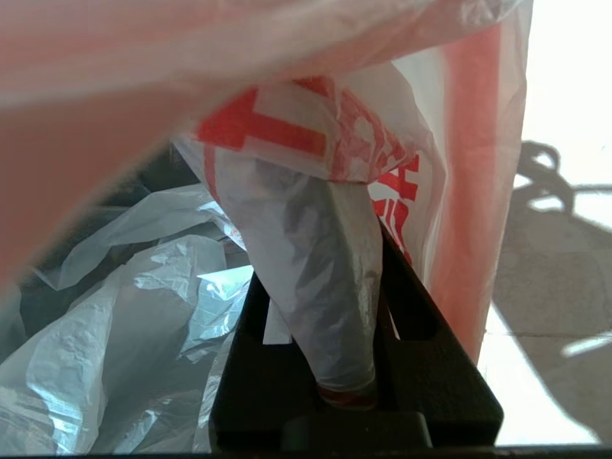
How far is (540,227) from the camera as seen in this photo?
291 millimetres

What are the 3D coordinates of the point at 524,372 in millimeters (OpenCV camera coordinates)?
(164, 108, 311)

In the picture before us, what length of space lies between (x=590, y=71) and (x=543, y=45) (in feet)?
0.10

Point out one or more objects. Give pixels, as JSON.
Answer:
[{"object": "new bag", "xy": [311, 254]}]

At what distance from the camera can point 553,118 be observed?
0.868 ft

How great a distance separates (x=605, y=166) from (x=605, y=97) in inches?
1.67

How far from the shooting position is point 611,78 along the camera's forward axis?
25.0cm

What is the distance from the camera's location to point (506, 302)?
31.0 cm

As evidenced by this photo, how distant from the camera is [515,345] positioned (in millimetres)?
311

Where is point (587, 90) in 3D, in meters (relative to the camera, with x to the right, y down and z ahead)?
(0.173, -0.086, 0.255)

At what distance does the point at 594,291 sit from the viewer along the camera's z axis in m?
0.29

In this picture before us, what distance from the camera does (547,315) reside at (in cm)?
30.3

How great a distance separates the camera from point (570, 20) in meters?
0.25

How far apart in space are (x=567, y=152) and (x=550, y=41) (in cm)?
7.0

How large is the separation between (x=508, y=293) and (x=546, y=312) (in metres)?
0.03
